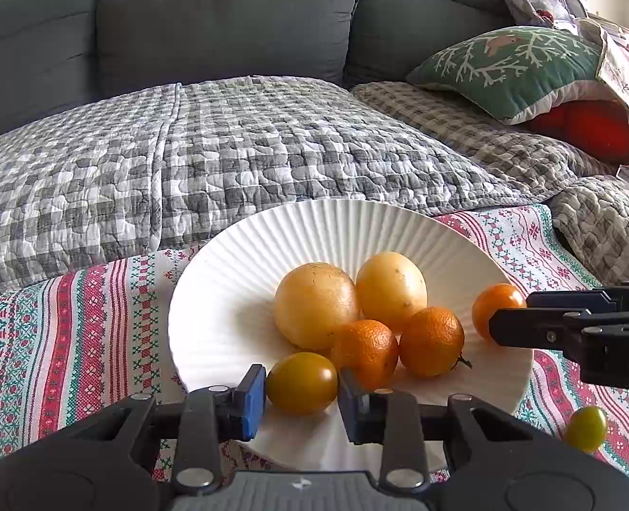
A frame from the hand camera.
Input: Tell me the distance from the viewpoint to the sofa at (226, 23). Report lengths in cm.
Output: 61 centimeters
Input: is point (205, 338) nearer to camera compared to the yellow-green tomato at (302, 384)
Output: No
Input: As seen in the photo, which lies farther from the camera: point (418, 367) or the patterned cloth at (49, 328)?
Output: The patterned cloth at (49, 328)
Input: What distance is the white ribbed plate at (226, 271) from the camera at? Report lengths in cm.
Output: 23 centimeters
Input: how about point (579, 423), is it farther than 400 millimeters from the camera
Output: No
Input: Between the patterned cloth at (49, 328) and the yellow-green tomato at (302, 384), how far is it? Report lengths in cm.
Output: 20 centimeters
